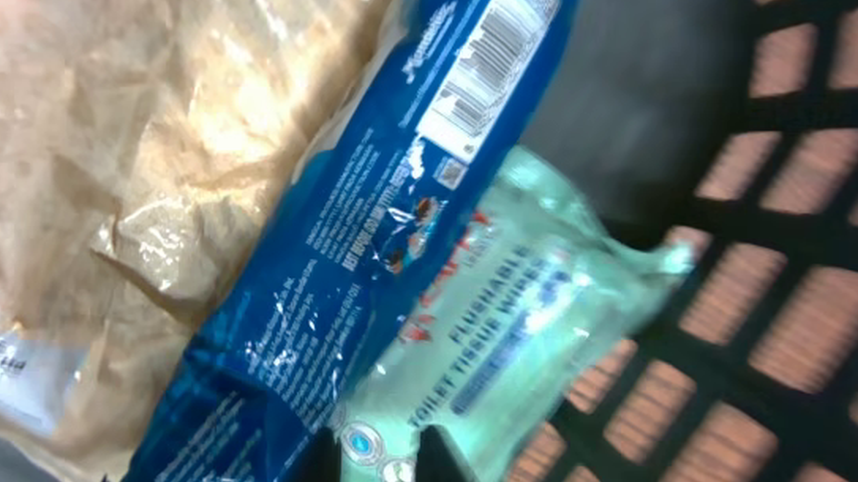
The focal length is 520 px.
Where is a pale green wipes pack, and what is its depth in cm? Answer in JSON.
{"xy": [545, 291], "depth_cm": 14.3}
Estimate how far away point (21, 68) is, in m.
0.121
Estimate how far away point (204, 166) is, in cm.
14.4
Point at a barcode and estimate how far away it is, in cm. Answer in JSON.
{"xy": [496, 54], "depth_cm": 12.3}
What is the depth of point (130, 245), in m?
0.143
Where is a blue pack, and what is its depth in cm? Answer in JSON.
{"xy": [373, 214], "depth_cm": 12.9}
